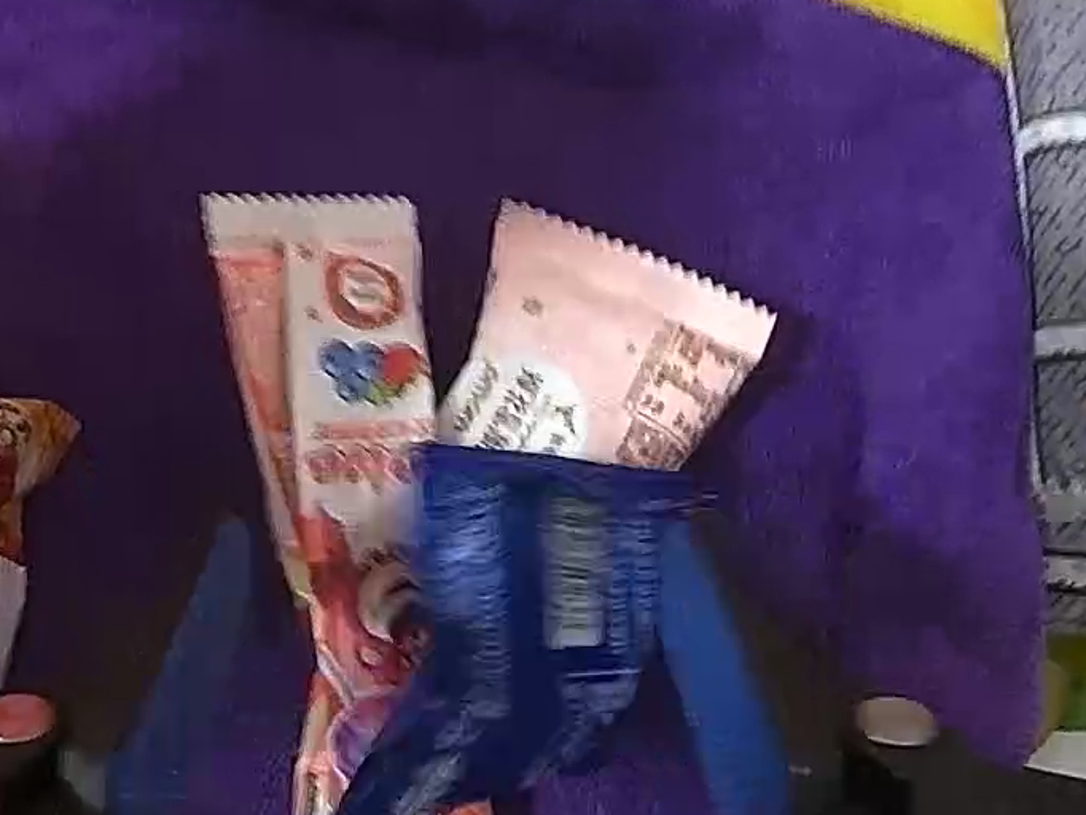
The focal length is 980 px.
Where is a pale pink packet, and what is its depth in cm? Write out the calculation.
Location: (596, 362)
Edge pixels: (478, 322), (732, 397)
Span in the image = √((732 − 478)² + (397 − 322)²) = 265 px
Physical span ≈ 4.7 cm
Depth = focal length × physical span / span in the image = 980 × 4.7 / 265 = 17.4 cm
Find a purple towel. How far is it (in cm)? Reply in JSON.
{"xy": [437, 91], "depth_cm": 21.6}
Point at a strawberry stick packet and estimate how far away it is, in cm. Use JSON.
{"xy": [341, 473], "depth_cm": 14.8}
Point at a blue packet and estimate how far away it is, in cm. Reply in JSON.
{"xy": [516, 632], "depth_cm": 12.1}
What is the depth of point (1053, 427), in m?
0.149
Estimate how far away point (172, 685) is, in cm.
8.1
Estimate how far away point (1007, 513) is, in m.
0.137
